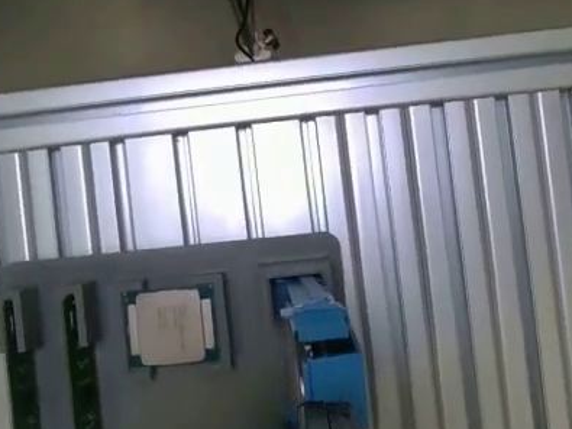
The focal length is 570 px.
i need the depth for the spot at (83, 121)
(in cm) Return JSON. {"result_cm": 34.8}
So how far away from us is the spot at (545, 164) in this picture? (in cm) Return JSON. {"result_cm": 35.1}
Say whether the spot at (109, 197) is located less than 10 cm from the camera that shot this. Return JSON. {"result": false}
distance from camera to the spot at (162, 383)? (in cm) Return JSON. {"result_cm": 34.0}
